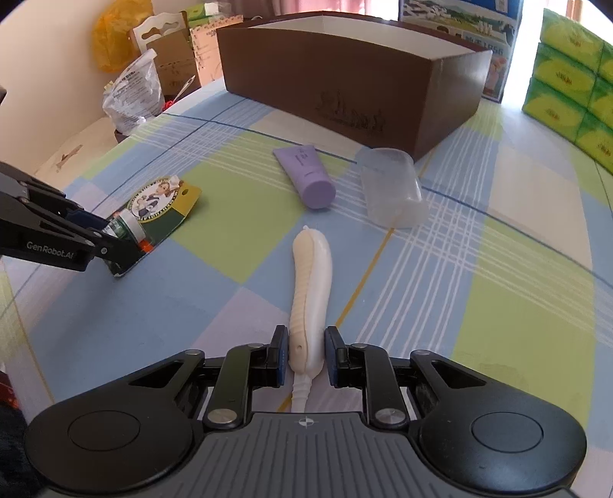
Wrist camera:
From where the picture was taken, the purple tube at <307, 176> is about 22.5 cm away.
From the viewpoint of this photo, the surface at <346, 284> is 19.4 cm away.
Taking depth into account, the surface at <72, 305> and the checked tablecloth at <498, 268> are 36.4 cm apart.
